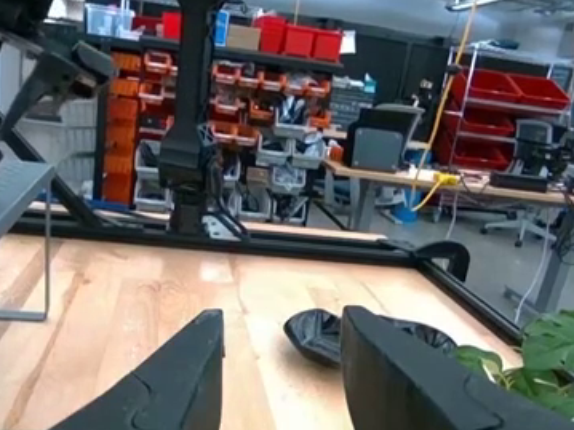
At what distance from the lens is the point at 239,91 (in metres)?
2.294

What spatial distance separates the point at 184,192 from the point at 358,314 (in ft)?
2.215

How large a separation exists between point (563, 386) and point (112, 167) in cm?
254.3

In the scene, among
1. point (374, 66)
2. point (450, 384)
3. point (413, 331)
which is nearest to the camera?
point (450, 384)

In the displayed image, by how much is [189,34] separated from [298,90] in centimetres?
165.9

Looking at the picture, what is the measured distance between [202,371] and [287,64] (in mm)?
2323

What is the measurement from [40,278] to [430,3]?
4.891 metres

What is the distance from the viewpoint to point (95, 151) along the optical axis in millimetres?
2673

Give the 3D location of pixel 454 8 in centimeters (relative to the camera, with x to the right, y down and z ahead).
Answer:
(144.7, -180.4, 481.6)

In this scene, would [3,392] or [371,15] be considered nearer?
[3,392]

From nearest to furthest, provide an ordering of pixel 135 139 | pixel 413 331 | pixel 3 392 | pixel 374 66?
pixel 3 392 → pixel 413 331 → pixel 135 139 → pixel 374 66

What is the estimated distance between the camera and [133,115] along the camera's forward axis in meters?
2.507

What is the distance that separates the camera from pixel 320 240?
84.7cm

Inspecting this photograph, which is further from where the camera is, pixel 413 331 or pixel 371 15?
pixel 371 15

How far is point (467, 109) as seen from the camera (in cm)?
371.5

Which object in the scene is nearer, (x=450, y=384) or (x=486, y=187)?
(x=450, y=384)

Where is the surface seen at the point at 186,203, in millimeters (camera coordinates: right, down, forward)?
(-151, -16, 757)

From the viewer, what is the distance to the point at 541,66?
15.337ft

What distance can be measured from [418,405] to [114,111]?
8.934 feet

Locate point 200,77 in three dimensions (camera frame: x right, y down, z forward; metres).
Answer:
(-0.119, -0.185, 0.699)

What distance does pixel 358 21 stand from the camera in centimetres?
473.9

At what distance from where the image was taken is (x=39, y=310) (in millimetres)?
500

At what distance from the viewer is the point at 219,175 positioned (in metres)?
0.773
